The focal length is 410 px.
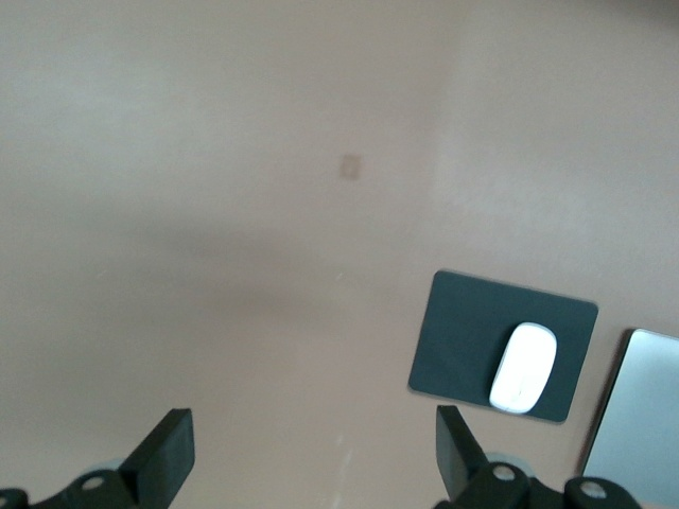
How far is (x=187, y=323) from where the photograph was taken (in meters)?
0.533

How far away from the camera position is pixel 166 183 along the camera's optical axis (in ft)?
1.670

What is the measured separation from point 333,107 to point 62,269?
40.7cm

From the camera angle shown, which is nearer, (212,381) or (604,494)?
(604,494)

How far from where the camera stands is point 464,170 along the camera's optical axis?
19.31 inches

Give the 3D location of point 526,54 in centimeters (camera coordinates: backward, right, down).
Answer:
(-46.8, 21.1, -23.5)

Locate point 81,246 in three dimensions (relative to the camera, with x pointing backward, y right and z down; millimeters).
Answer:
(-525, -337, -16)

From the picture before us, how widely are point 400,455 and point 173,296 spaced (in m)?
0.365

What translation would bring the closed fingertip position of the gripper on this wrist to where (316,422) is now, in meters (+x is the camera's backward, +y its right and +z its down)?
(-0.380, -0.024, 0.155)

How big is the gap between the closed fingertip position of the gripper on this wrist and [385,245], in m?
0.357

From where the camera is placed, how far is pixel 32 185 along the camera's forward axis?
0.517 meters

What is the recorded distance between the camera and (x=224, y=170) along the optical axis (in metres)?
0.503

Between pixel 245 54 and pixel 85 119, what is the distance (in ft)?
0.705

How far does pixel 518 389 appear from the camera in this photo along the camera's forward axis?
512mm

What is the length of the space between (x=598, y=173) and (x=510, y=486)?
0.492 m

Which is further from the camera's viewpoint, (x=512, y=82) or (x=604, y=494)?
(x=512, y=82)

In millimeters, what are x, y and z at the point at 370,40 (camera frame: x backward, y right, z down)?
(-474, 32, -253)

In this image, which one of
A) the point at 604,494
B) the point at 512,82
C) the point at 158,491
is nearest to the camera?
the point at 604,494

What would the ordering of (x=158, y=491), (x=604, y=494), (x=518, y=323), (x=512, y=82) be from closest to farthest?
(x=604, y=494)
(x=158, y=491)
(x=512, y=82)
(x=518, y=323)

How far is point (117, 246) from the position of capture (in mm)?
523

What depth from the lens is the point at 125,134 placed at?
1.649ft

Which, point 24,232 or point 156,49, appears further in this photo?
point 24,232

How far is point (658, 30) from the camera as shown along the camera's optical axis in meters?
0.458

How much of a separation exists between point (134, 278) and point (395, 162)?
36.2 cm

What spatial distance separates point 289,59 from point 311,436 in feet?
1.563

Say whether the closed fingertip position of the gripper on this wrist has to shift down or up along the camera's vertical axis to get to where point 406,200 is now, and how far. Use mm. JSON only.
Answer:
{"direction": "up", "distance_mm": 133}

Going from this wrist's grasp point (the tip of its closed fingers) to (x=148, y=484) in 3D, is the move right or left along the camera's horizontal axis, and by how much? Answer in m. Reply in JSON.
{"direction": "left", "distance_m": 0.045}
